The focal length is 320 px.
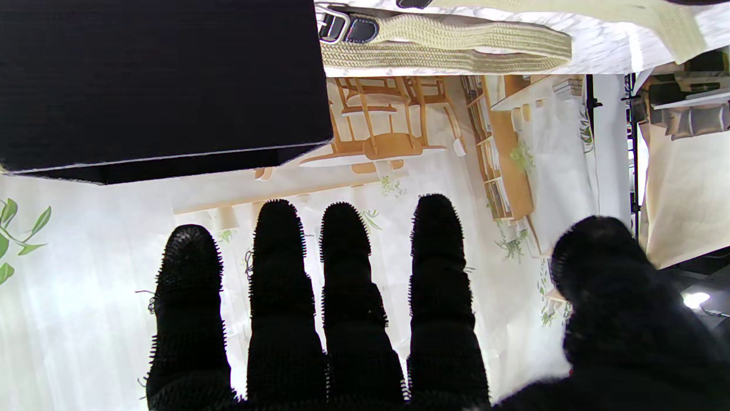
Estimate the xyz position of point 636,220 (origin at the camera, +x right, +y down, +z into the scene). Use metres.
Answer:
(1.596, 0.091, 1.905)

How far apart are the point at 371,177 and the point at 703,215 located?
273.9cm

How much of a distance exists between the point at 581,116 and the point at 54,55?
1.45 m

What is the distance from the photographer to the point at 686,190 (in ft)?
6.93

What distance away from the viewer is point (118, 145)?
13.0 cm

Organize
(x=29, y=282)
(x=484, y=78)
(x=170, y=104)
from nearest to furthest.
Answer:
1. (x=170, y=104)
2. (x=29, y=282)
3. (x=484, y=78)

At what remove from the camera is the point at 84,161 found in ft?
0.42

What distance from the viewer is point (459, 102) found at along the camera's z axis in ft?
2.99

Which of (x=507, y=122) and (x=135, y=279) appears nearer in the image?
(x=135, y=279)

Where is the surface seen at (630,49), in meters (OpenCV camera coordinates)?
(0.492, -0.289, 0.600)

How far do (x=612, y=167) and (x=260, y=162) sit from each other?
2.08 m

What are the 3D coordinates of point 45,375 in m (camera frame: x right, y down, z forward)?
(-0.429, 0.228, 0.412)

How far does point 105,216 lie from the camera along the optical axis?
1.518 feet

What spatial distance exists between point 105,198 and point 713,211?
3347mm

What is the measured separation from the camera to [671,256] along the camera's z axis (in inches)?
80.81

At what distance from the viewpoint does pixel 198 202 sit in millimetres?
522

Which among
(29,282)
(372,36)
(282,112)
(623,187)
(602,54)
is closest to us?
(282,112)

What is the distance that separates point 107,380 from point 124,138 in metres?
0.49

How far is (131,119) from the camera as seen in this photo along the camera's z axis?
0.429 ft

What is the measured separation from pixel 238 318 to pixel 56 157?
1.533ft

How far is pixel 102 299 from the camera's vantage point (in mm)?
450

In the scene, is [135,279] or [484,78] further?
[484,78]

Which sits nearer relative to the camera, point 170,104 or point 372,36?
point 170,104
